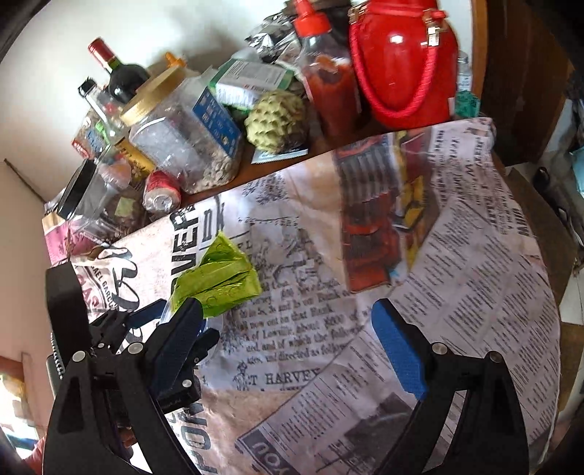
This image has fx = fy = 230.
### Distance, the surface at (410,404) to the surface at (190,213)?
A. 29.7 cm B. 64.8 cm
A

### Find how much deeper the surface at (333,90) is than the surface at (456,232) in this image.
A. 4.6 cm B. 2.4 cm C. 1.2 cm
A

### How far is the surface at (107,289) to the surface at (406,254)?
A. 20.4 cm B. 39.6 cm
B

